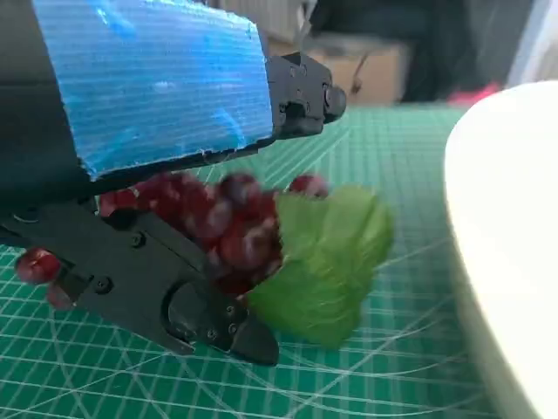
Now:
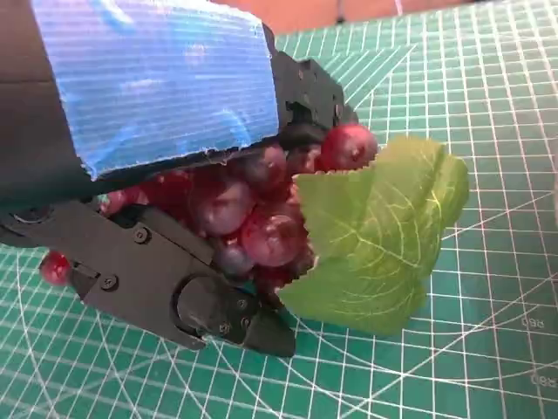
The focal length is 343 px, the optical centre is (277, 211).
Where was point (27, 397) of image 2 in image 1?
out of view
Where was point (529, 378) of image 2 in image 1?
[435, 369]
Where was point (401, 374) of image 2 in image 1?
[342, 373]
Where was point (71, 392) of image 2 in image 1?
[17, 412]
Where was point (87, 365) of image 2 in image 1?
[39, 384]
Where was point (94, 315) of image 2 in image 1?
[50, 335]
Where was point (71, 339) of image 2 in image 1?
[21, 360]
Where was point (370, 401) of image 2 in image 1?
[318, 396]
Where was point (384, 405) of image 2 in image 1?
[329, 398]
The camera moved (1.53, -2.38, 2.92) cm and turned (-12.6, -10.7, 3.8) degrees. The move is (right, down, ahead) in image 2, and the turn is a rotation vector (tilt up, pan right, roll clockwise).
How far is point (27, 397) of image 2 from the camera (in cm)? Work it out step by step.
Match in image 1: out of view, so can't triangulate
Depth ≈ 15.6 cm
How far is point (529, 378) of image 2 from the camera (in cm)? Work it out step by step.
Match in image 1: (435, 369)
Lens distortion: small
Corrected for the turn = (435, 369) rotated by (12.6, 10.7, -3.8) degrees = (514, 284)
Parallax in y = 284 - 378 = -94 px
Pixels from centre = 284 - 211 = 73 px
Depth = (focal length · move down - pixels from centre · move ahead) / parallax = (343 · (-2.38) - 73 · 2.92) / (-94) = (-816.34 - 213.16) / (-94) = -1029.5 / (-94) = 11.0 cm
